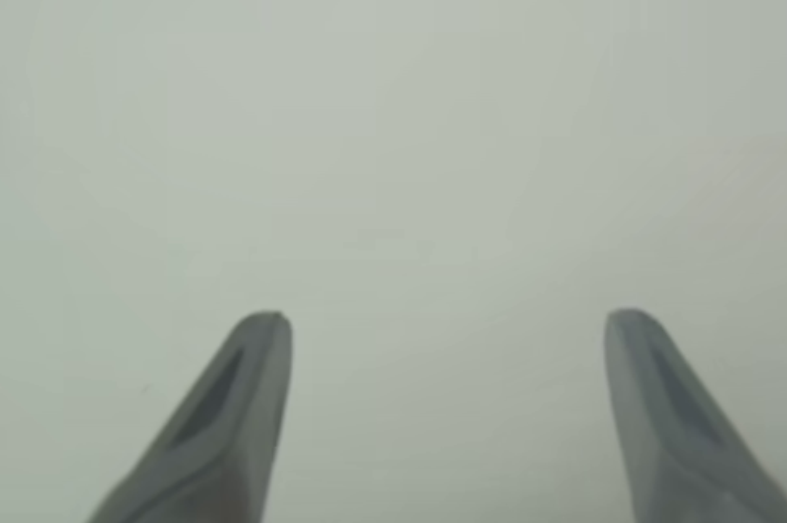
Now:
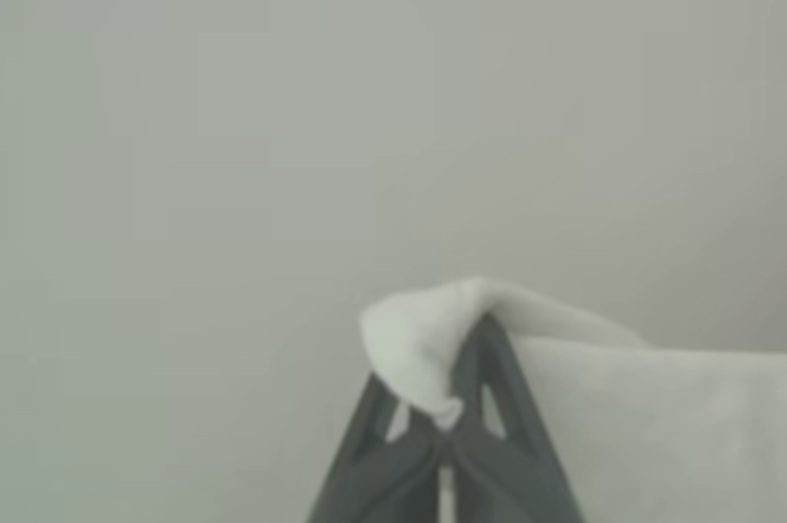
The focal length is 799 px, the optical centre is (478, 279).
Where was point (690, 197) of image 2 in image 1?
out of view
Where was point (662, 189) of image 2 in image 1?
out of view
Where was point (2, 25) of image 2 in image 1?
out of view
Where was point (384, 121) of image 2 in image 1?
out of view
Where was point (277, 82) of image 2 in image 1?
out of view
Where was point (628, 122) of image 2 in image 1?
out of view
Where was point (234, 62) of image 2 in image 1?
out of view
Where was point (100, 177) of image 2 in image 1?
out of view
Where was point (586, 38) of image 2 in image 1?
out of view
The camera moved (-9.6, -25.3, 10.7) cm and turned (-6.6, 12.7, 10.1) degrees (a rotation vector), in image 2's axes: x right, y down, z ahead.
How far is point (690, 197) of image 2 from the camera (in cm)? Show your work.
In image 1: out of view, so can't triangulate
Depth: about 43.7 cm
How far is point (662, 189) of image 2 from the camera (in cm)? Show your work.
In image 1: out of view, so can't triangulate
Depth: about 43.1 cm
